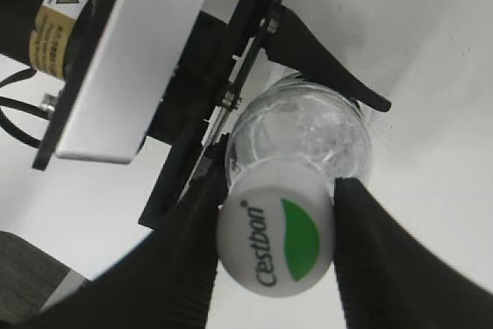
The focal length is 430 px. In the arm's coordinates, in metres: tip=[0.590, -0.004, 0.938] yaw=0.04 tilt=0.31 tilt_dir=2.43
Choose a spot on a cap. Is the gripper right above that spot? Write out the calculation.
Cap: pixel (275, 233)
Going straight down, the gripper lands at: (277, 209)
Error right in the image: about 0.003 m
Error up in the image: about 0.003 m
Image right, in the arm's axes = (cos(yaw), sin(yaw)) = (cos(0.04), sin(0.04)) = (0.999, 0.040)
Image up, in the arm's axes = (-sin(yaw), cos(yaw)) = (-0.040, 0.999)
Move = error right * image right + error up * image up = 0.003 * (0.999, 0.040) + 0.003 * (-0.040, 0.999) = (0.003, 0.003) m
Goal = tip + move = (0.590, -0.004) + (0.003, 0.003) = (0.593, -0.001) m
Distance to move = sqrt(0.003^2 + 0.003^2) = 0.004 m
Lined up (within 0.02 m)? 0.004 < 0.02, so yes
